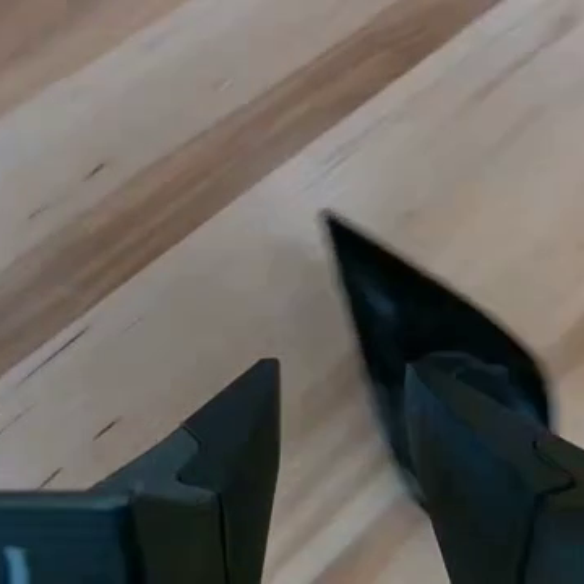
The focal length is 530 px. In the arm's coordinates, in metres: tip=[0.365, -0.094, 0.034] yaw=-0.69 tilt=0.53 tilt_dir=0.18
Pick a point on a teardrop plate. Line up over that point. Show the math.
Teardrop plate: pixel (430, 326)
Spot straight below the gripper: (313, 378)
Gap right in the picture: about 0.023 m
Gap up in the picture: about 0.013 m
Picture right, in the arm's axes = (cos(yaw), sin(yaw)) = (cos(-0.69), sin(-0.69)) = (0.771, -0.637)
Picture up, in the arm's axes = (-sin(yaw), cos(yaw)) = (0.637, 0.771)
Move = gap right * picture right + gap up * picture up = 0.023 * (0.771, -0.637) + 0.013 * (0.637, 0.771) = (0.026, -0.005) m
New position = tip + move = (0.365, -0.094) + (0.026, -0.005) = (0.391, -0.099) m
Distance to move = sqrt(0.026^2 + (-0.005)^2) = 0.026 m
Already lined up (within 0.02 m)? 0.026 >= 0.02, so no
